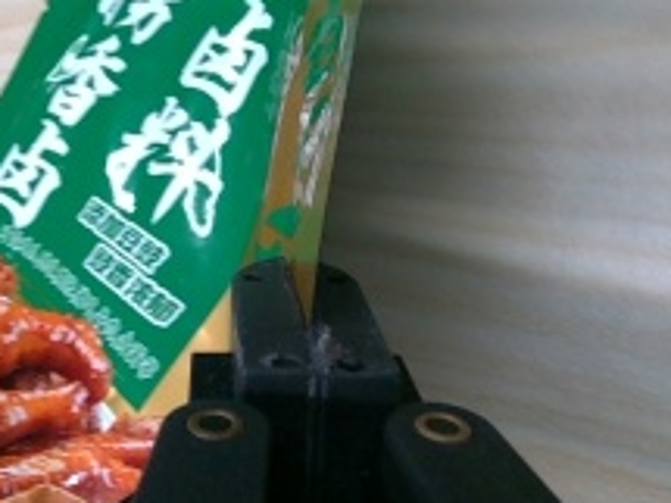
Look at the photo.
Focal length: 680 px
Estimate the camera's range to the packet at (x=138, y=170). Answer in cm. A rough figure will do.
I'd say 15 centimetres.

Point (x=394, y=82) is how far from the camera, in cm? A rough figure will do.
15 centimetres, roughly.

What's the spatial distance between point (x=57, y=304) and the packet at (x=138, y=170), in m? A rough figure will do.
~0.04 metres

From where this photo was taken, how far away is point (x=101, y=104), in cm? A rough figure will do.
Somewhere near 16 centimetres.

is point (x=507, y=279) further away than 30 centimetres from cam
No

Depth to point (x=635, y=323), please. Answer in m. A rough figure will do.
The depth is 0.12 metres.

